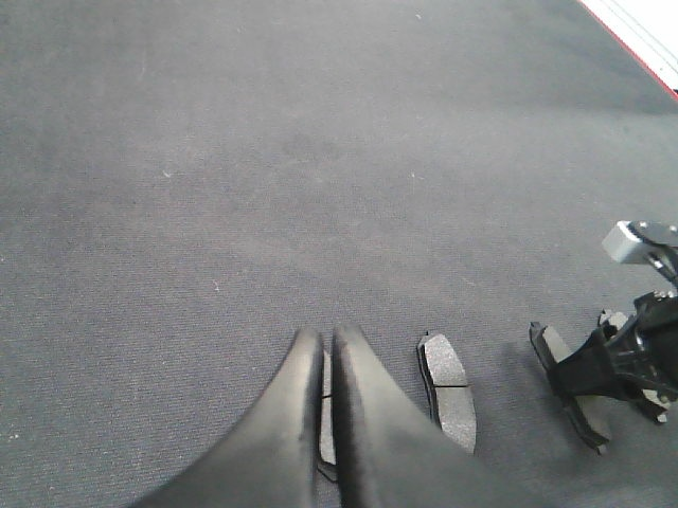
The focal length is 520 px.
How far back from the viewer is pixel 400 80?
738mm

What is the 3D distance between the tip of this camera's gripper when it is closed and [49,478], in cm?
29.6

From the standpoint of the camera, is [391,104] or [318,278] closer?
[318,278]

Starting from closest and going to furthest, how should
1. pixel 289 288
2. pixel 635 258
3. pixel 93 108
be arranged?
pixel 635 258, pixel 289 288, pixel 93 108

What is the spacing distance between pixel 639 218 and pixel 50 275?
0.637 meters

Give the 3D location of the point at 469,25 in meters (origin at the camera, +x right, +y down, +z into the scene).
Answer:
(0.250, -0.365, 0.916)

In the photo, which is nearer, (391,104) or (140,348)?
(140,348)

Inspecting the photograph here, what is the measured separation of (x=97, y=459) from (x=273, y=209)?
0.866 feet

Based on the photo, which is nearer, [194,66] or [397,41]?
[194,66]

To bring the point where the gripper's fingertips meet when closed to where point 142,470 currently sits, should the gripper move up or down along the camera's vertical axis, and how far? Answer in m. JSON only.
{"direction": "down", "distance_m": 0.124}

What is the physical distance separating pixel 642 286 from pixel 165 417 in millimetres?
510

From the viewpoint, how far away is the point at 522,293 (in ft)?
1.727

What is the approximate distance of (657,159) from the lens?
0.773 metres

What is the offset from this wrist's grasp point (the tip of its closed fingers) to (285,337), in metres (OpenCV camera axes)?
(-0.034, 0.055, 0.308)

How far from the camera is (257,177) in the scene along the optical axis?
541mm

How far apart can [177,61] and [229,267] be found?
31.5 cm

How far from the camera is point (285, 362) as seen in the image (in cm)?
9.6

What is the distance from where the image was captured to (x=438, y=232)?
553 mm

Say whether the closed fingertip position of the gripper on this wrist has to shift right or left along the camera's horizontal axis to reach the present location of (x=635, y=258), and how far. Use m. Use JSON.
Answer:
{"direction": "right", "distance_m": 0.185}

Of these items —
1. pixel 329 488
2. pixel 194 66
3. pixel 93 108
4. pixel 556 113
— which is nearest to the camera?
pixel 329 488

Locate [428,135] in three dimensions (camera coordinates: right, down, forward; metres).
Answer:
(0.130, -0.126, 0.666)

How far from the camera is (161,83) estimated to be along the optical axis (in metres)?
0.605

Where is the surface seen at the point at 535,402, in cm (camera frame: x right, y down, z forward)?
(17.7, 14.3, 44.6)

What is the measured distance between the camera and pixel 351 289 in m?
0.477

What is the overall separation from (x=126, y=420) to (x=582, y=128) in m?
0.721

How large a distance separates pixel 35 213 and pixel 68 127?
11.6 cm

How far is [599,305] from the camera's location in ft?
1.781
